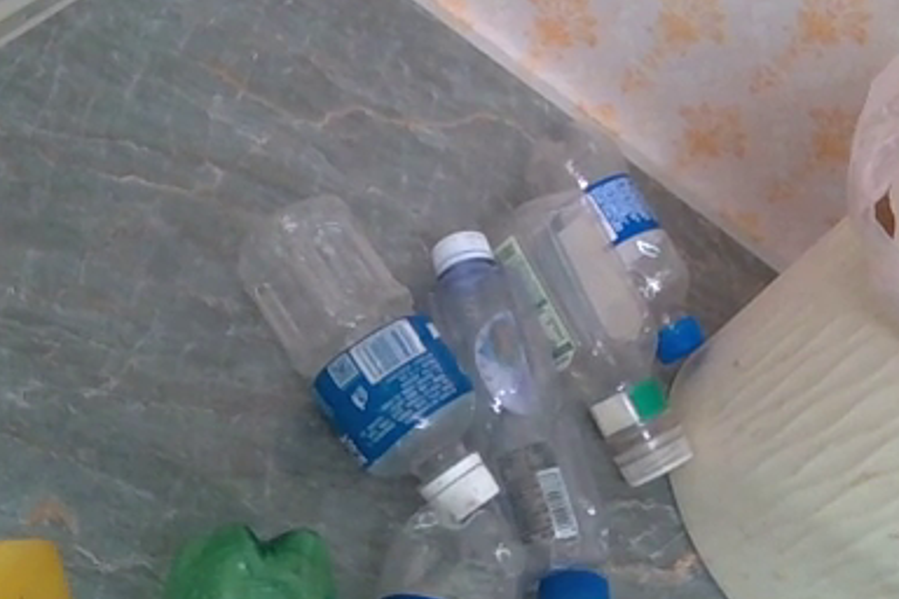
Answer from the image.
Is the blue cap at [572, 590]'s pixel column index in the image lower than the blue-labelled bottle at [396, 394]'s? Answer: No
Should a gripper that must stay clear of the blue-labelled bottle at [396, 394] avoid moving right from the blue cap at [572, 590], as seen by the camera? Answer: No
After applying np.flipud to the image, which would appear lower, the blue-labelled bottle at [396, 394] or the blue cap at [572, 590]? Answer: The blue-labelled bottle
